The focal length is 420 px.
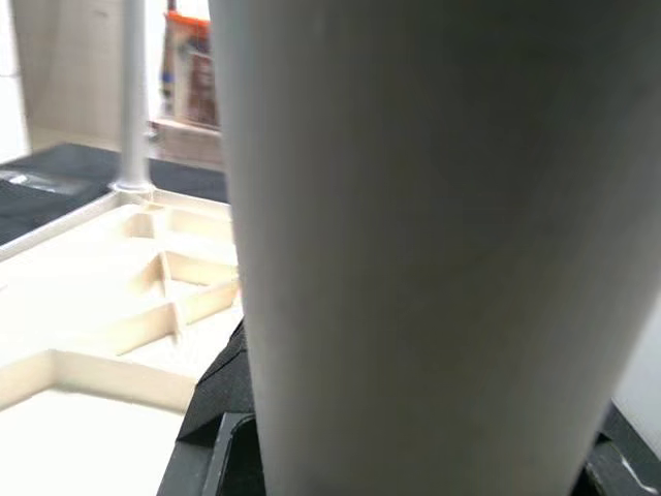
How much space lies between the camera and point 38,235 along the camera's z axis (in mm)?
365

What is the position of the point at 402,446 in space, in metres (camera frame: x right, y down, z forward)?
(0.010, 0.029, 0.058)

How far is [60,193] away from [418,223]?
0.604 meters

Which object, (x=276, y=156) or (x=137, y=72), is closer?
(x=276, y=156)

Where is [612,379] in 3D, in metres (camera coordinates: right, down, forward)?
(0.042, 0.020, 0.062)

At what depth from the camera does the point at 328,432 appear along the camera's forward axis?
61 mm

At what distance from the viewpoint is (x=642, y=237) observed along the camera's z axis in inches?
2.08

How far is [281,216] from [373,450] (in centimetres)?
3.6

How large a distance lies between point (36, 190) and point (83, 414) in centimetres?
40.0

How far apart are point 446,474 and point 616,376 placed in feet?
0.097

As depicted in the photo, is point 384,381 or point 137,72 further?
point 137,72

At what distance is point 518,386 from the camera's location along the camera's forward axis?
0.178ft

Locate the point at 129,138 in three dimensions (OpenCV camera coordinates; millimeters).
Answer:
(-249, -129, 516)

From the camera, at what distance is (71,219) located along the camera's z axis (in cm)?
40.6

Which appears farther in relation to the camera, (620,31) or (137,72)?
(137,72)

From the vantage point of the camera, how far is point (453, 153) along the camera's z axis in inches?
1.91

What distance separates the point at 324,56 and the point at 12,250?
1.273ft

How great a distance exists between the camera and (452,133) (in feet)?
0.158

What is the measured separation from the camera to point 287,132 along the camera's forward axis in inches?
2.03

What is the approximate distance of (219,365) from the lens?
0.085 m

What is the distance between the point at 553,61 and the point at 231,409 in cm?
6.8
